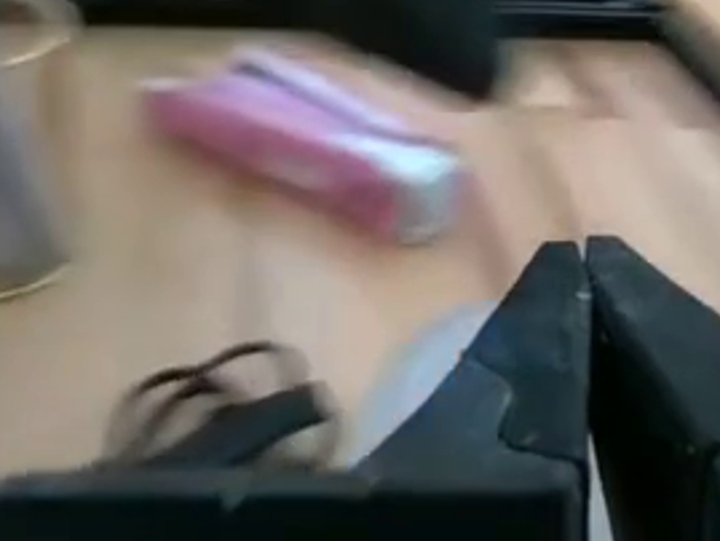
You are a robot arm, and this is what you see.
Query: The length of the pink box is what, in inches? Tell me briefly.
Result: Around 6.0 in, longest side.
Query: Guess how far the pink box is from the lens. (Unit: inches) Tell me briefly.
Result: About 16.6 in.
